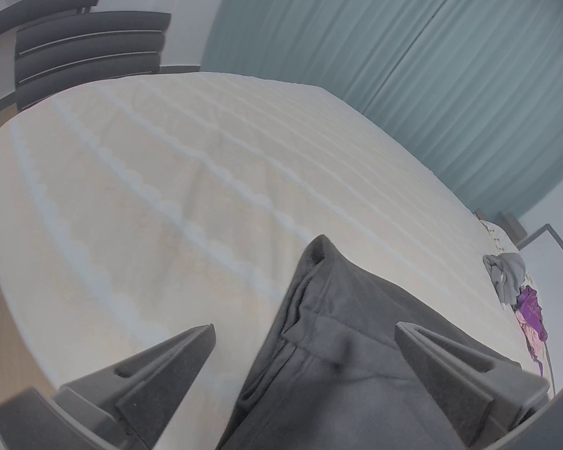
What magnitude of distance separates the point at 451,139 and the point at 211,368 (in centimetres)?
176.4

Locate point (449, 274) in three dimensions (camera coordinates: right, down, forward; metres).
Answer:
(0.328, 0.096, 0.294)

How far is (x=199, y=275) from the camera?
138 mm

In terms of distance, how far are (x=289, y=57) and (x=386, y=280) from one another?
175.1 centimetres

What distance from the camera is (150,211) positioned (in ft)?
0.49

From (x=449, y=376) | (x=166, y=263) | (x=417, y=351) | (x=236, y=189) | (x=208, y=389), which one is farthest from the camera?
(x=236, y=189)

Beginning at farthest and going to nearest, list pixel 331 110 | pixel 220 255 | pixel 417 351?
pixel 331 110 → pixel 220 255 → pixel 417 351

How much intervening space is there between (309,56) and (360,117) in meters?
0.76

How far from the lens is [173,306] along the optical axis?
0.384 ft

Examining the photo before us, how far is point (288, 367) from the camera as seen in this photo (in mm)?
108

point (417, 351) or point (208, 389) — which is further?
point (208, 389)

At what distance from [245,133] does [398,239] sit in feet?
0.97

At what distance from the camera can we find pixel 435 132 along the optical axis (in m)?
1.11

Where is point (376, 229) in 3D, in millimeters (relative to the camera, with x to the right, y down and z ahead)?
(142, 6, 273)

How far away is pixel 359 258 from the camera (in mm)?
217

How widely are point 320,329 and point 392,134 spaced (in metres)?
1.60

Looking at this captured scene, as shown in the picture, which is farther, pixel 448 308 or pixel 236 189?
pixel 448 308

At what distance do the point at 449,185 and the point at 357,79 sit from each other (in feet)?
3.63

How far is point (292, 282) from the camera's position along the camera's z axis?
0.16 m

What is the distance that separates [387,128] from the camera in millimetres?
1272

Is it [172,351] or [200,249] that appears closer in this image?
[172,351]

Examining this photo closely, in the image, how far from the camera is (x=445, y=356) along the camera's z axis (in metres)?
0.05

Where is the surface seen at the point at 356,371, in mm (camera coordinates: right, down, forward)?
(53, 108, 116)
